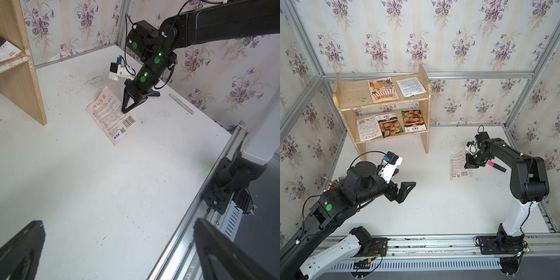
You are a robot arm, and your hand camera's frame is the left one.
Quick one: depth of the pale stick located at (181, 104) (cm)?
71.8cm
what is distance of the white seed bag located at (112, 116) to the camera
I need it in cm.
55.2cm
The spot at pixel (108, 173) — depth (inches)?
17.2in
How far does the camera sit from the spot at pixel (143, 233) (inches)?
15.3in
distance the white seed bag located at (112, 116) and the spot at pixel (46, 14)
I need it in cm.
42.0cm
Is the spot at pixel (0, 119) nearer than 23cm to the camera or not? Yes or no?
no
